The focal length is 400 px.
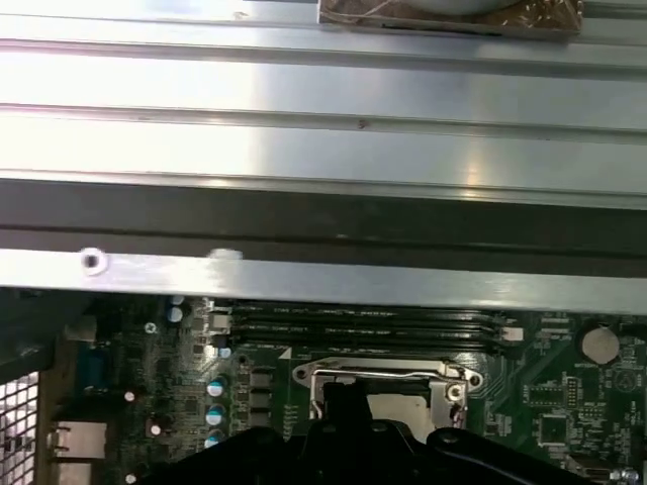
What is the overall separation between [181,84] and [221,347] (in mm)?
159

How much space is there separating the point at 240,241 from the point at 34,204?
36 mm

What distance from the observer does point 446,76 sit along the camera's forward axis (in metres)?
0.247

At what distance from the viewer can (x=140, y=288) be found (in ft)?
0.226

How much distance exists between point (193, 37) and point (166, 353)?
7.37 inches

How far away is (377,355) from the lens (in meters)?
0.216

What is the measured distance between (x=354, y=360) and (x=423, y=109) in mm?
155

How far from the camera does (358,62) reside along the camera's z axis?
0.246 meters

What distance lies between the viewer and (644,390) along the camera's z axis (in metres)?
0.218

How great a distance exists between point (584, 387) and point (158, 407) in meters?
0.233

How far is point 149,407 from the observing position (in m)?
0.214

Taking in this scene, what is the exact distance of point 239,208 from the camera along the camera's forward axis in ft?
0.223

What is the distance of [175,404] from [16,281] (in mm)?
168

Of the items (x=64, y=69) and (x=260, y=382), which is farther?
(x=64, y=69)

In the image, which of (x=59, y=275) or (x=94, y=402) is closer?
(x=59, y=275)

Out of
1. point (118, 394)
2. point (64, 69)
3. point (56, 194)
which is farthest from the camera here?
point (64, 69)

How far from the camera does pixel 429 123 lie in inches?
9.70

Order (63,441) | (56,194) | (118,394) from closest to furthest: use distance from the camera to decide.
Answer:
(56,194) → (63,441) → (118,394)

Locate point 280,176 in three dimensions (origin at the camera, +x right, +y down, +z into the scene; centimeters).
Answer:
(-2.5, -4.3, 24.4)

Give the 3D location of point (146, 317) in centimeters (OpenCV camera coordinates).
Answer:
(-9.4, 3.8, 21.6)

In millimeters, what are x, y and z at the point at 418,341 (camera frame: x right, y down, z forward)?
(52, 50, 215)

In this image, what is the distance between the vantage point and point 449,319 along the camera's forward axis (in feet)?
0.696

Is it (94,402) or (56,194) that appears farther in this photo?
(94,402)
